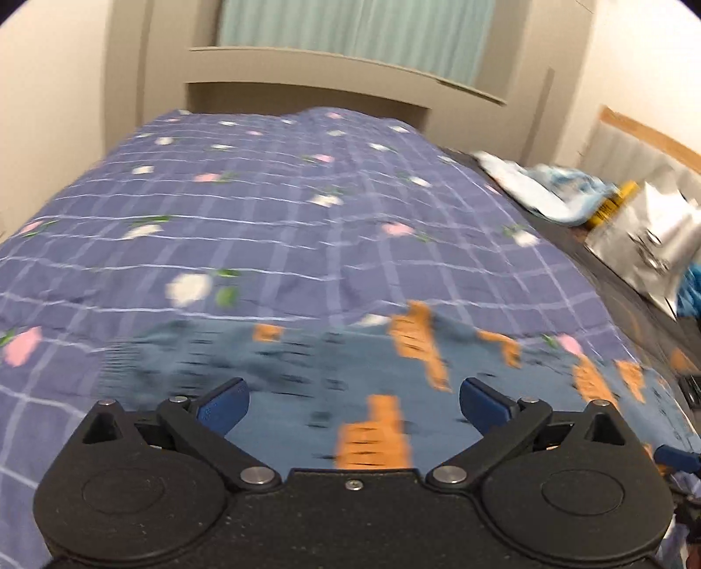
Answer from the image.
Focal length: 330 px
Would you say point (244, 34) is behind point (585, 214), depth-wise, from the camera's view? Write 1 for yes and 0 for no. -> 1
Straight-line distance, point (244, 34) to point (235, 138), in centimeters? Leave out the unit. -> 146.7
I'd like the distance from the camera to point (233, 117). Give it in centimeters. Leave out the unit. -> 100.4
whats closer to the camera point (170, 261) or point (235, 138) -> point (170, 261)
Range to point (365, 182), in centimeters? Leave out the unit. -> 57.2
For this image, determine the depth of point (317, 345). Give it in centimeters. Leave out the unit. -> 24.4
